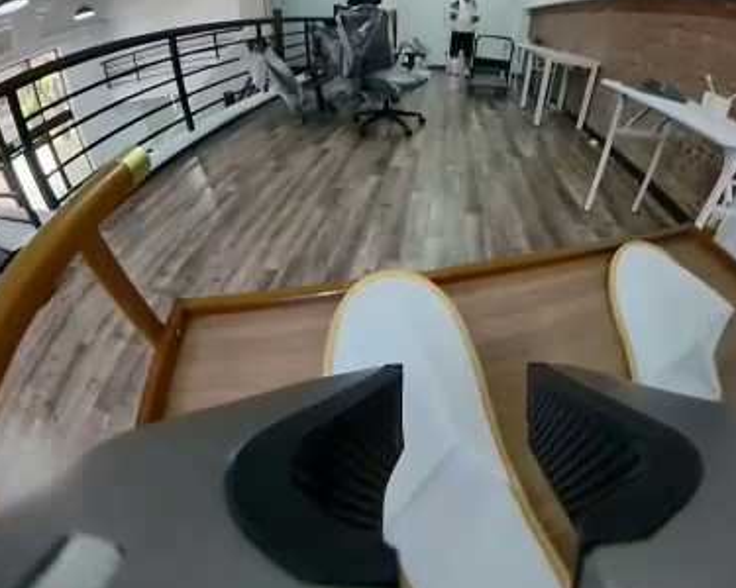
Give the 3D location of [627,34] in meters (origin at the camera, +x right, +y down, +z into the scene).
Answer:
(1.979, -2.079, 1.166)

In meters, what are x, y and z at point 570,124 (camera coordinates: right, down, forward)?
(2.144, -1.831, 2.354)

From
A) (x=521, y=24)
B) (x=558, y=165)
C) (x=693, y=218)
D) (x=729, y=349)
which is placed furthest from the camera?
(x=521, y=24)

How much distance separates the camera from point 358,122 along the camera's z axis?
8.161 feet

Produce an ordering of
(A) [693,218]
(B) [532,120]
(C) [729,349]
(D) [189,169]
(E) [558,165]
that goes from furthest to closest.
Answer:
(B) [532,120]
(D) [189,169]
(E) [558,165]
(A) [693,218]
(C) [729,349]

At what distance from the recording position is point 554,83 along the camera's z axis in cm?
265.7

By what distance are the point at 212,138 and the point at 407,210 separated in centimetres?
215.7

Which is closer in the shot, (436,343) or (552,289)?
(436,343)

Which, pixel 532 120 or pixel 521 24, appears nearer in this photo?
pixel 532 120

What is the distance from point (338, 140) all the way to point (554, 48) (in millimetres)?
3426

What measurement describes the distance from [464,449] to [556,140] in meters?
2.896

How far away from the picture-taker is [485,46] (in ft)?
10.480

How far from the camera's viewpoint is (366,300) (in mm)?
239

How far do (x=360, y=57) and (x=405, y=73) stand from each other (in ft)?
1.333

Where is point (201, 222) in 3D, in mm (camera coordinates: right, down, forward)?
(-920, -345, 1586)

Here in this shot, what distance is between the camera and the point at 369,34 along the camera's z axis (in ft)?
6.136

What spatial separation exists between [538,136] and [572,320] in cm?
276.2

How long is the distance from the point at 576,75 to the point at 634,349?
12.258ft

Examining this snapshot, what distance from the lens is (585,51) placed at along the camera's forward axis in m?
1.848

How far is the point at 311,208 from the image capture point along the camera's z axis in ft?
5.165

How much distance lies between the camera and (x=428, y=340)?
0.205m

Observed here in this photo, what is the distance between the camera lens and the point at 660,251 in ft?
0.728

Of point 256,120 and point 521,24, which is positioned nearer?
point 256,120
